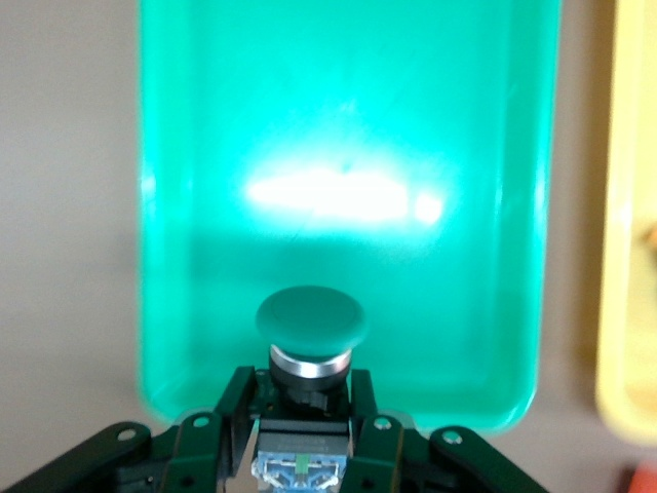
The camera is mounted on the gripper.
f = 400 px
- What's the depth of the spot at (451, 150) in this frame?
[a] 26.6 centimetres
[b] 39.7 centimetres
- [a] 26.6 centimetres
- What is the direct line distance between the spot at (47, 299) and the spot at (348, 419)?
[a] 15.5 centimetres
[b] 24.2 centimetres
- [b] 24.2 centimetres
- Quick one: how much further out is the spot at (481, 401) than the spot at (348, 419)?
[a] 13.2 centimetres
[b] 20.9 centimetres
- [a] 13.2 centimetres
- What's the z-distance of the spot at (631, 364) from the camera?
[a] 42.2 centimetres
[b] 63.8 centimetres
[c] 27.9 centimetres
- [c] 27.9 centimetres
- What depth would a depth sensor at the camera report for the spot at (47, 217)?
[a] 56.9 centimetres
[b] 26.5 centimetres
- [b] 26.5 centimetres
- For this image, is the spot at (537, 223) less than 60 centimetres away from the camera?
[a] Yes
[b] No
- [a] Yes
- Looking at this photo, what's the depth of the spot at (47, 299)?
[a] 15.0 centimetres
[b] 26.9 centimetres
- [b] 26.9 centimetres
